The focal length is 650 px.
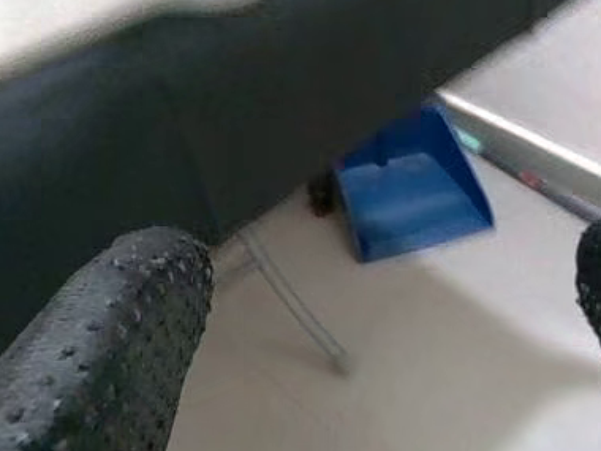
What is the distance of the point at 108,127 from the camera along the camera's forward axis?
243 mm

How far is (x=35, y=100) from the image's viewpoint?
0.228m

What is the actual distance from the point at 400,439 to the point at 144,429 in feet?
2.824

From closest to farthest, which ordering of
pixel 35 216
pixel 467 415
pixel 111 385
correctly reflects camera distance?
pixel 111 385 → pixel 35 216 → pixel 467 415

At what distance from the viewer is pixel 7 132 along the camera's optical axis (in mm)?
225

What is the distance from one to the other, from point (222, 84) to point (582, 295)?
197 mm

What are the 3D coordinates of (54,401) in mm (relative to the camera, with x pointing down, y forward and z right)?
(16, 63, -23)

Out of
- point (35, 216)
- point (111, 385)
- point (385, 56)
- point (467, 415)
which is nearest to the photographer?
point (111, 385)

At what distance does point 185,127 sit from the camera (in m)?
0.263

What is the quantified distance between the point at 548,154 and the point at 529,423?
530 millimetres

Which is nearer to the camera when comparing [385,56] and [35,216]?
[35,216]

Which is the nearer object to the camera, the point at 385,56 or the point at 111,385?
the point at 111,385

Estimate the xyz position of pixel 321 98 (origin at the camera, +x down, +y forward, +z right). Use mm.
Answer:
(-60, 304, 10)

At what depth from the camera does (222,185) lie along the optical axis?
288 millimetres

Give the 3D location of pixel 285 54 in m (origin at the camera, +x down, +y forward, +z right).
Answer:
(-0.075, 0.280, -0.007)

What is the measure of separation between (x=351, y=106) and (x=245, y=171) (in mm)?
67

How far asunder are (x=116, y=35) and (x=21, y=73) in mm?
36

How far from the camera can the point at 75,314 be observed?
7.3 cm

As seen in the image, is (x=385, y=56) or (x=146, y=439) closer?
(x=146, y=439)

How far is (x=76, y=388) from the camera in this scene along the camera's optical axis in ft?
0.212

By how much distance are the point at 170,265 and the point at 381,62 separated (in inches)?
10.09

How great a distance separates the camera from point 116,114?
24.3 centimetres

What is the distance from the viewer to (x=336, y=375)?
0.944 m
